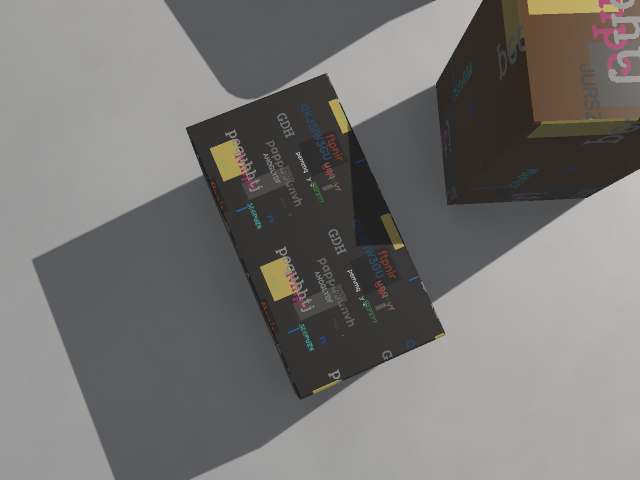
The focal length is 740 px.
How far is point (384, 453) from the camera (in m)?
0.368
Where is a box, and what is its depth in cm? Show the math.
Location: (314, 235)
Endpoints: (253, 101), (372, 367)
Apparent span = sqrt((372 - 253)^2 + (367 - 101)^2) = 291 px
Physical span ≈ 12.2 cm
Depth = focal length * physical span / apparent span = 740 * 12.2 / 291 = 31.0 cm
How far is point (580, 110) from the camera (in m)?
0.263
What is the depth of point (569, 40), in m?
0.268
